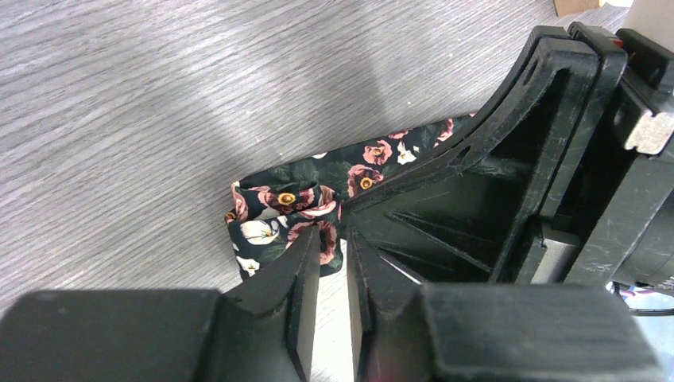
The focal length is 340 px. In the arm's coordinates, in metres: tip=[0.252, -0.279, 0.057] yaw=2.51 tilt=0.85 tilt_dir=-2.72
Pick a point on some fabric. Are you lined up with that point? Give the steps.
Fabric: at (291, 196)
Where the gripper would land if it went straight down: (304, 220)
Offset right in the image ~ -0.005 m
Offset up in the image ~ 0.011 m
Image right, in the arm's axes = (cos(yaw), sin(yaw)) = (cos(2.51), sin(2.51)) = (-0.807, 0.590)
Image up, in the arm's axes = (-sin(yaw), cos(yaw)) = (-0.590, -0.807)
Move = offset right * image right + offset up * image up = -0.005 * (-0.807, 0.590) + 0.011 * (-0.590, -0.807) = (-0.002, -0.012) m
New position = tip + move = (0.252, -0.279) + (-0.002, -0.012) = (0.250, -0.291) m
Length of the move = sqrt((-0.002)**2 + (-0.012)**2) = 0.012 m
Lined up (within 0.02 m)? 0.012 < 0.02, so yes
